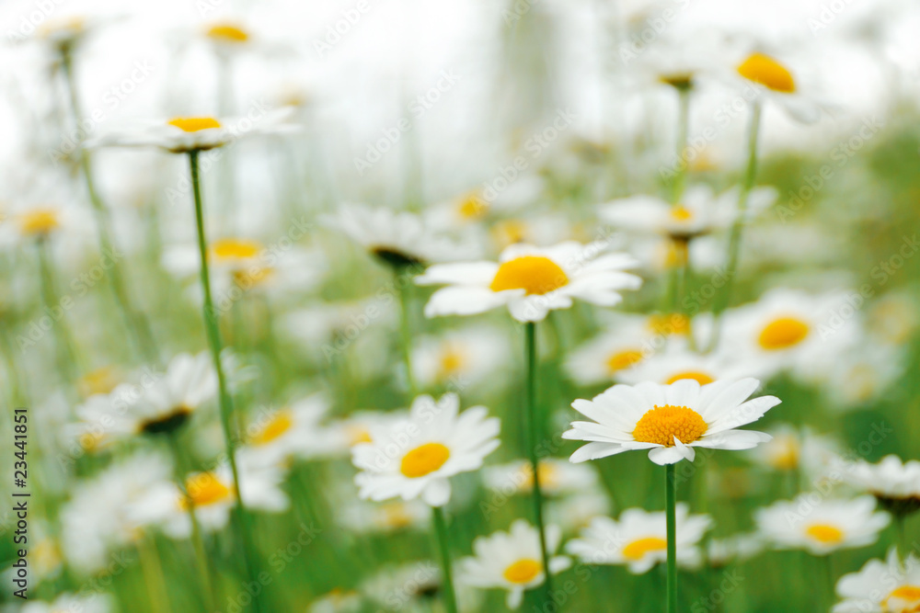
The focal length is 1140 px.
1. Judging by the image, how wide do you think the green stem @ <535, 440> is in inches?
0.1 inches
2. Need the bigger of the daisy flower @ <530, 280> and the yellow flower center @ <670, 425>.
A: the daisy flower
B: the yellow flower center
A
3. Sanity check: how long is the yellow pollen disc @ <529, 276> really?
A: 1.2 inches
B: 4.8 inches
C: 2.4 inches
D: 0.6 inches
D
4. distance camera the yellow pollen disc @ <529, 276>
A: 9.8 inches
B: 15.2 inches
A
